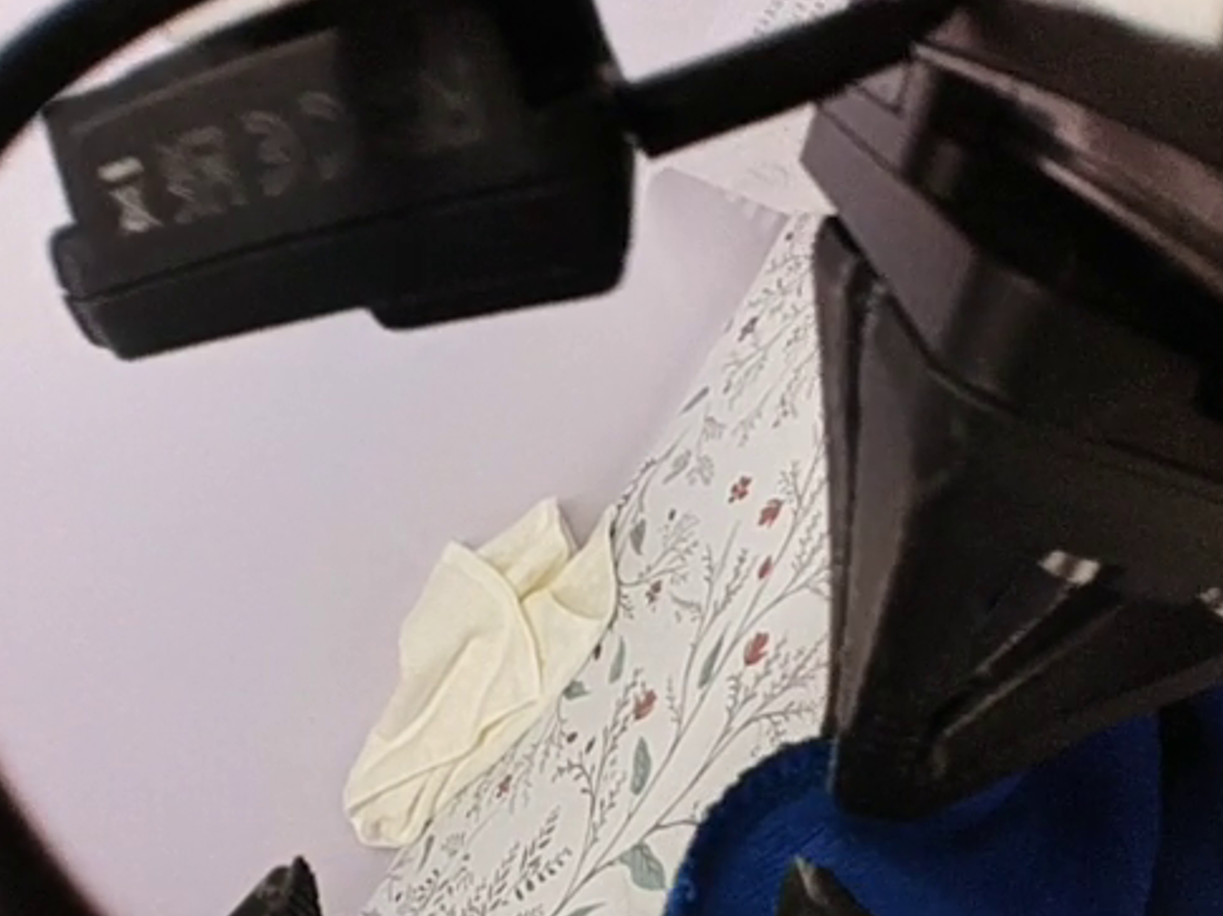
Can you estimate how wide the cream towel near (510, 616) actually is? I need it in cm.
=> Approximately 9.8 cm
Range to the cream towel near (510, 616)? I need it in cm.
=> Approximately 51.0 cm
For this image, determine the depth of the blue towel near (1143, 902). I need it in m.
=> Approximately 0.113 m
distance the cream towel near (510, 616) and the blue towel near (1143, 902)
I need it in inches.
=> Approximately 16.4 in
